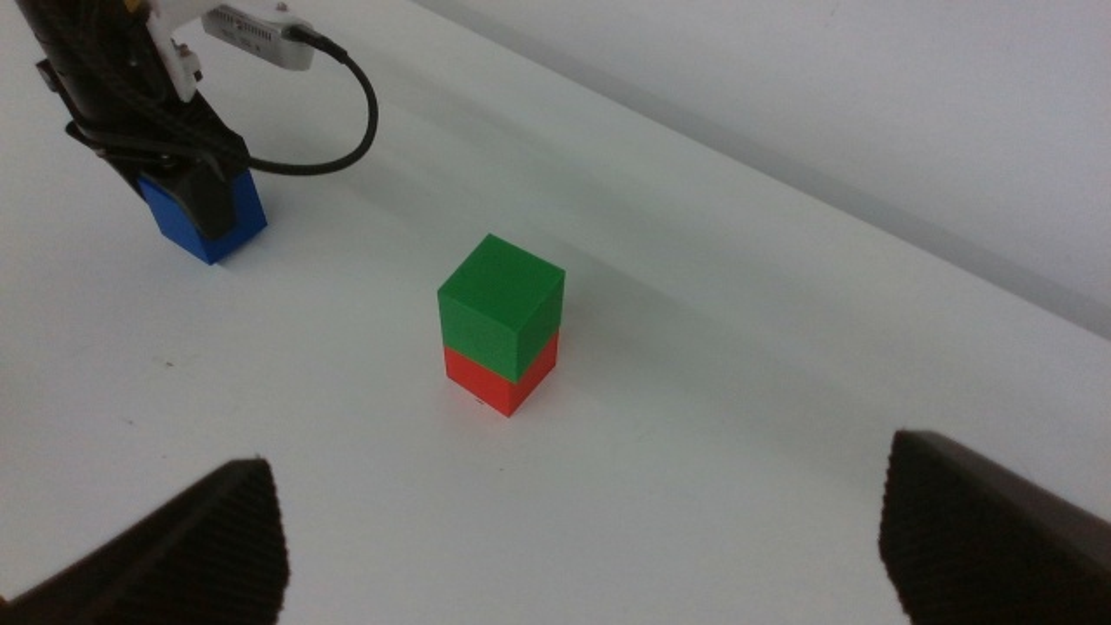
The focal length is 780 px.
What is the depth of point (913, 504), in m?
0.116
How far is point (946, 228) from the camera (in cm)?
63.6
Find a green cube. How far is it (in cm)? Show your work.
Location: (499, 296)
Opposite edges: (472, 358), (529, 253)
Span in pixels = √((529 - 472)² + (358 - 253)²) = 119 px
Real span ≈ 6.9 cm
Distance from the camera = focal length · real span / span in pixels = 780 · 6.9 / 119 = 45.2 cm
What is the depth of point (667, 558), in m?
0.434
